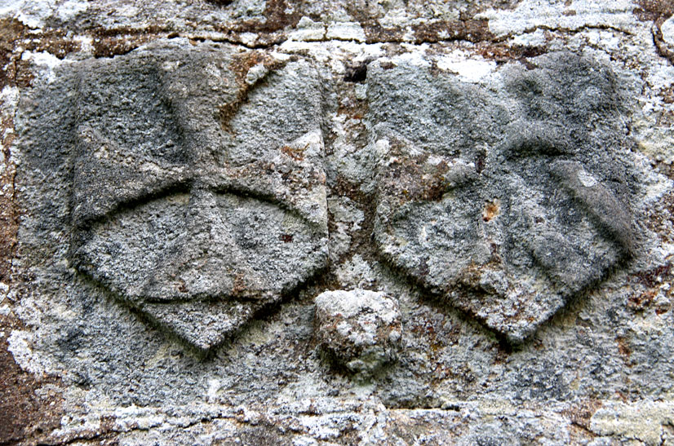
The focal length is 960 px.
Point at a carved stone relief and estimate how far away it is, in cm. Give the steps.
Location: (259, 182)
Endpoints: (35, 145), (627, 190)
Size in the image = sqrt((627 - 35)**2 + (190 - 145)**2) = 594 px
Actual size ~ 59.2 cm
Depth = focal length * actual size / size in the image = 960 * 59.2 / 594 = 95.7 cm
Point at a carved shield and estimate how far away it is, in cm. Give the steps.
Location: (197, 183)
Endpoints: (185, 46), (212, 344)
Size in the image = sqrt((212 - 185)**2 + (344 - 46)**2) = 299 px
Actual size ~ 29.9 cm
Depth = focal length * actual size / size in the image = 960 * 29.9 / 299 = 96.0 cm
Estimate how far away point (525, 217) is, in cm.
94.2
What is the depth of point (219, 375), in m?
0.901
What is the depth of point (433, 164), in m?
0.971
